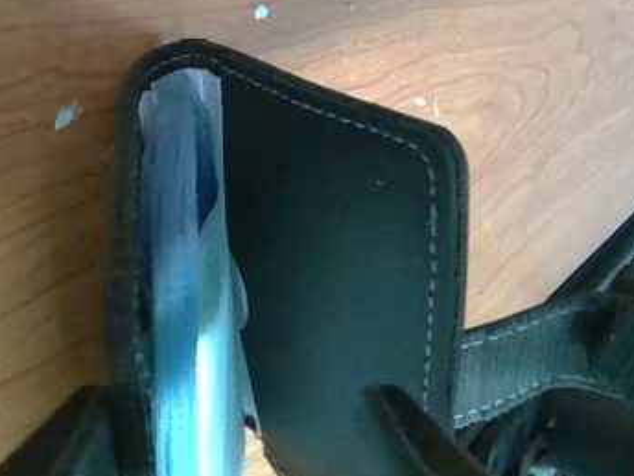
Using depth, how far is the spot at (x=380, y=168) from the blue credit card near (x=187, y=331)? 0.040 m.
What depth does the camera see the spot at (x=54, y=406) at? 0.147 m.
Is it the case that the spot at (x=520, y=8) lies farther from the camera than the spot at (x=341, y=231)? (yes/no) Yes.
How far back from the lens is the blue credit card near (x=187, y=331)? 0.116 m.
